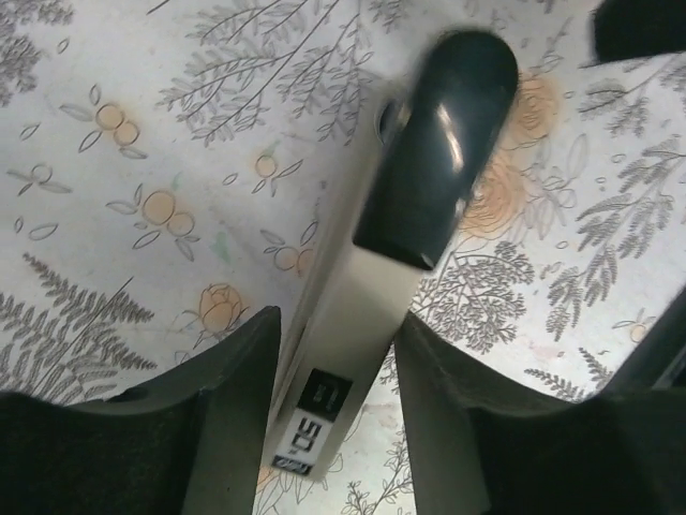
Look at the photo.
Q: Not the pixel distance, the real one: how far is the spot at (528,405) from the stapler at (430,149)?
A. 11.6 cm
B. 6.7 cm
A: B
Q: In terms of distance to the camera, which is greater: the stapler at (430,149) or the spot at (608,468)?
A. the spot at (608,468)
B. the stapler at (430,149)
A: B
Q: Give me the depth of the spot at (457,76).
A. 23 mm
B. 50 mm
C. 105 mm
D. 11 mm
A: C
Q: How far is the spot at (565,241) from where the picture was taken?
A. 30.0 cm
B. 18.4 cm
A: B
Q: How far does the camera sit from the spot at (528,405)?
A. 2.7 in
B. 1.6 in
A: A
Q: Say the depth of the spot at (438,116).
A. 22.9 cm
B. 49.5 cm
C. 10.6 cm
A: C
